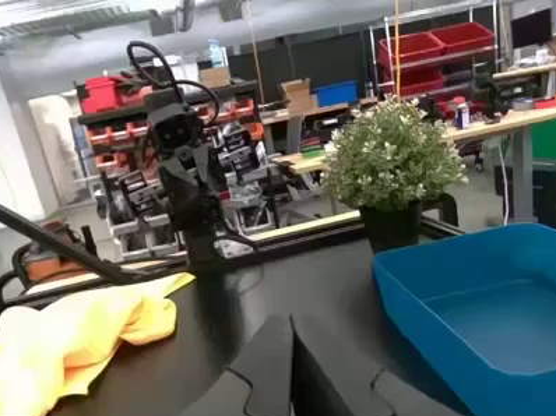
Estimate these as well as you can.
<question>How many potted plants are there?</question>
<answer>There is one potted plant.</answer>
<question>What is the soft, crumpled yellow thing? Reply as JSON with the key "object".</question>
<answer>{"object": "cloth"}</answer>
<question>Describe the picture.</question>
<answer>A robot's gripper reaches over a dark table holding a yellow cloth, a potted plant and a blue tray, with a black robot arm and a cluttered workshop behind it.</answer>
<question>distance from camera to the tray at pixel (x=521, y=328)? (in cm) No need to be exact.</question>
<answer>~42 centimetres</answer>
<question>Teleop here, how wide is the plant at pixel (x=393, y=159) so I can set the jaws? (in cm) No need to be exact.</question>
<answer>~16 centimetres</answer>
